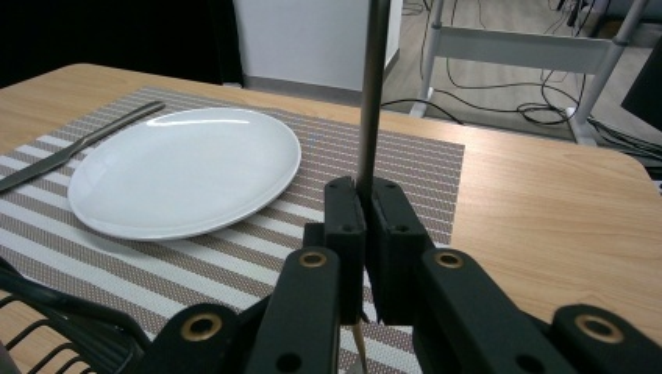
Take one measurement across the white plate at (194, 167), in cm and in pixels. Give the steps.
Physical size ≈ 19.6 cm
Edge pixels: (71, 202), (298, 146)
Apparent size = √((298 - 71)² + (202 - 146)²) = 234 px
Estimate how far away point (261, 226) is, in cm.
27.2
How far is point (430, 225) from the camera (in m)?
0.272
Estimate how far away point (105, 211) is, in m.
0.274
